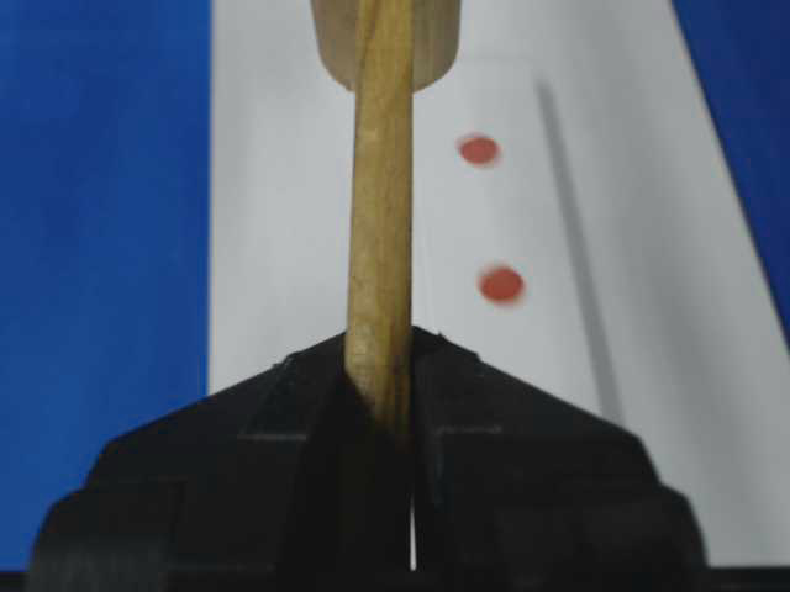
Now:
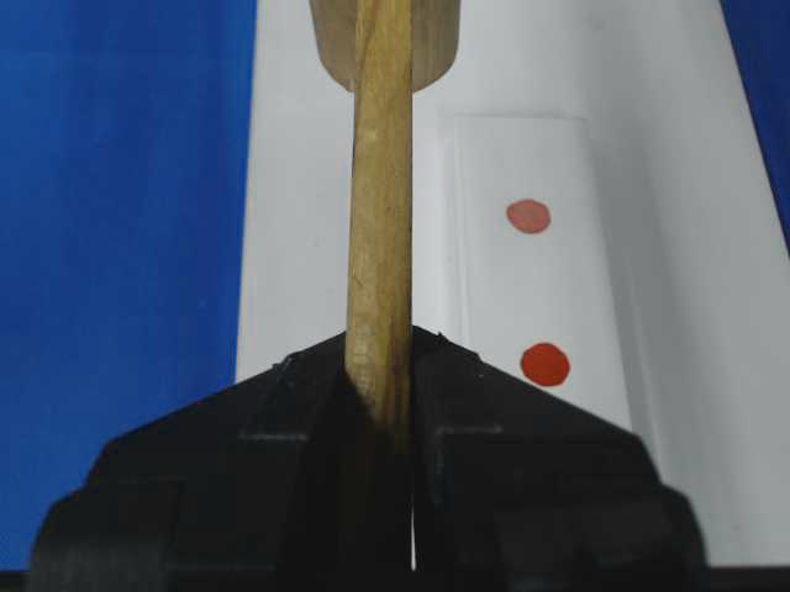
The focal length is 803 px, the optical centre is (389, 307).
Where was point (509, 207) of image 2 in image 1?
[458, 142]
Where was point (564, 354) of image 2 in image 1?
[519, 274]
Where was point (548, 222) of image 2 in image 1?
[499, 155]
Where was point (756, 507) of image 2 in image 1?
[705, 410]
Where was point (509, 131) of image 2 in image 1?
[459, 74]
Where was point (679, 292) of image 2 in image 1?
[627, 219]
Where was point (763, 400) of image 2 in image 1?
[710, 313]
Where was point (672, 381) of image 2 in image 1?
[622, 299]
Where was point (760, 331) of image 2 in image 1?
[706, 250]
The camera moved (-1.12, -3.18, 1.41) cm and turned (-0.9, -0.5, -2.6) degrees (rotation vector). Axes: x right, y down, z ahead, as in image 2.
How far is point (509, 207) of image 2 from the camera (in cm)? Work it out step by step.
Match in image 1: (458, 142)
Lens distortion: small
Corrected for the turn = (458, 142) rotated by (0.9, 0.5, 2.6) degrees = (473, 132)
Parallax in y = 132 - 207 = -75 px
Pixels from centre = 132 - 307 = -175 px
Depth = (focal length × move down - pixels from centre × move ahead) / parallax = (803 × (-3.18) - (-175) × 1.41) / (-75) = (-2553.54 - (-246.75)) / (-75) = -2306.79 / (-75) = 30.8 cm
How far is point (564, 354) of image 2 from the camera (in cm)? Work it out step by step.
Match in image 1: (519, 274)
Lens distortion: small
Corrected for the turn = (519, 274) rotated by (0.9, 0.5, 2.6) degrees = (528, 267)
Parallax in y = 267 - 354 = -87 px
Pixels from centre = 267 - 307 = -40 px
Depth = (focal length × move down - pixels from centre × move ahead) / parallax = (803 × (-3.18) - (-40) × 1.41) / (-87) = (-2553.54 - (-56.4)) / (-87) = -2497.14 / (-87) = 28.7 cm
